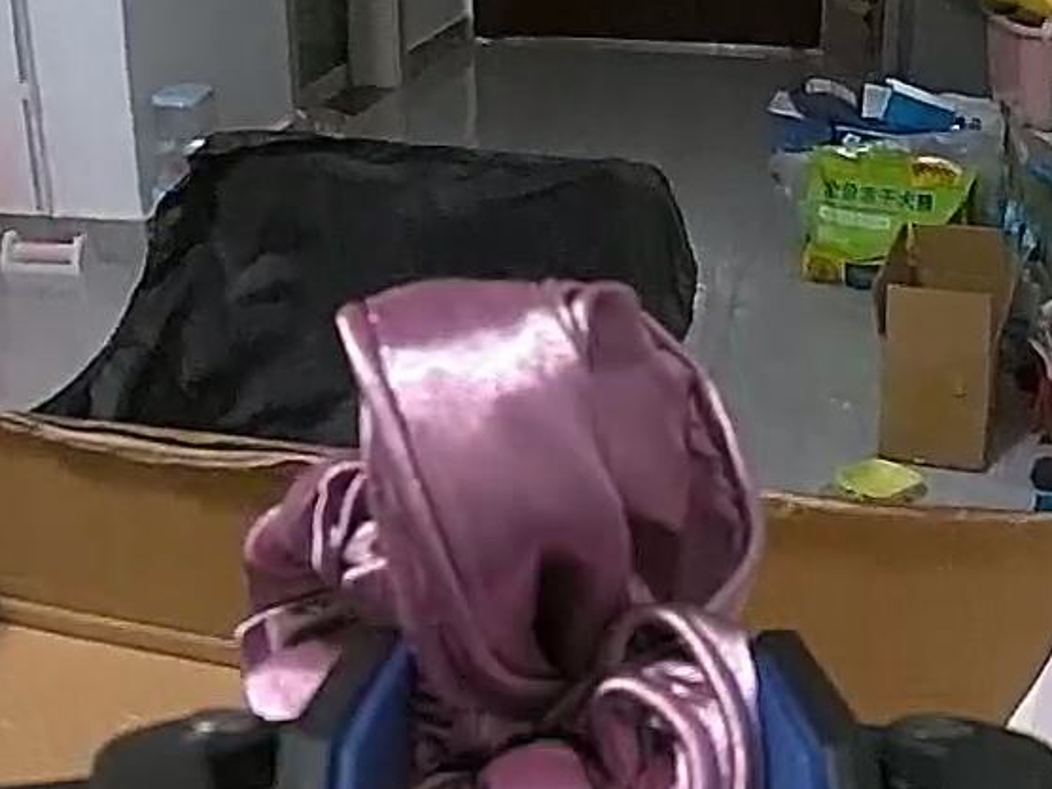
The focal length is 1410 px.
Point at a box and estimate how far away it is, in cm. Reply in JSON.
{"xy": [946, 292], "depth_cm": 196.2}
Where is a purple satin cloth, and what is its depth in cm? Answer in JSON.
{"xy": [547, 506], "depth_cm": 13.1}
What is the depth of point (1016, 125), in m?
2.44
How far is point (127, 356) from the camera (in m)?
1.18
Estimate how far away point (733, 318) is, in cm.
257.6
